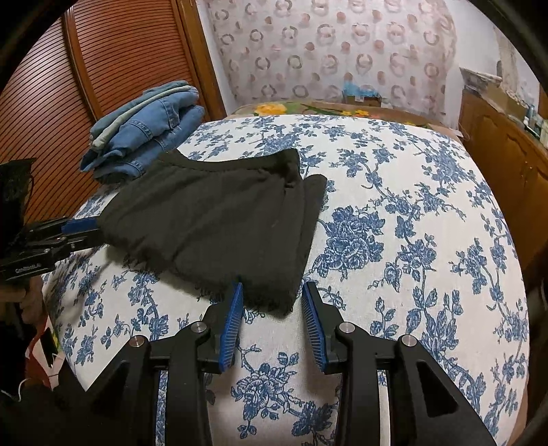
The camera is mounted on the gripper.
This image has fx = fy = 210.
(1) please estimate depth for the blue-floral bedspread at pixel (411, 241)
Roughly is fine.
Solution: 14 cm.
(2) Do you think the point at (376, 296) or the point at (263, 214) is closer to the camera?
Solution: The point at (376, 296).
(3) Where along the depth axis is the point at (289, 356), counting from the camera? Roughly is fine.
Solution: 11 cm.
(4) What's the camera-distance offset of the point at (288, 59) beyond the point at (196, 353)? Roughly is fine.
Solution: 136 cm.
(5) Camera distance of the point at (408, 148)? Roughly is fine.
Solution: 23 cm.
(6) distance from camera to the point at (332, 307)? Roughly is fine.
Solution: 10 cm.
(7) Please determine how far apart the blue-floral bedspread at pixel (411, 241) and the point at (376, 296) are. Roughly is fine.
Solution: 6 cm.
